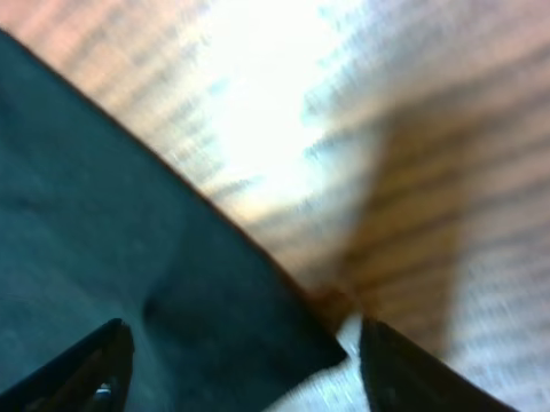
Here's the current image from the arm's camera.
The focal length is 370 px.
From the fingertips, how would one move along the gripper's axes to arrive at the black fabric at (50, 236)? Answer in m. A rough figure will do.

Left by 0.06 metres, up by 0.01 metres and forward by 0.03 metres

